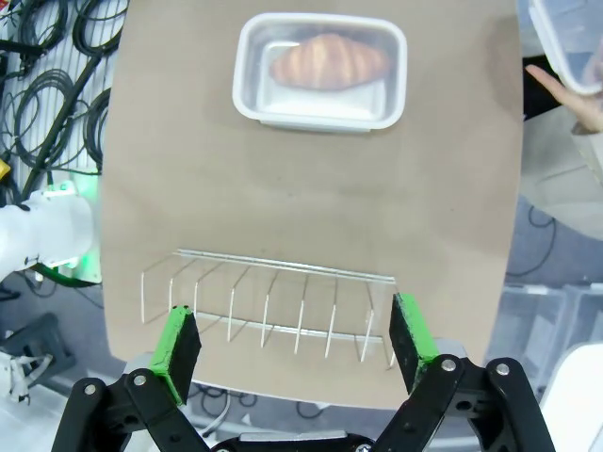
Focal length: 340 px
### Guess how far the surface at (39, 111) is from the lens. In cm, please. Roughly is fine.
61 cm.

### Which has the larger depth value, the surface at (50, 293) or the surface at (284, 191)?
The surface at (50, 293).

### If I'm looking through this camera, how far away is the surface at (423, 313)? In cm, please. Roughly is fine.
43 cm.

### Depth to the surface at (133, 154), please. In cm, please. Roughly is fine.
44 cm.

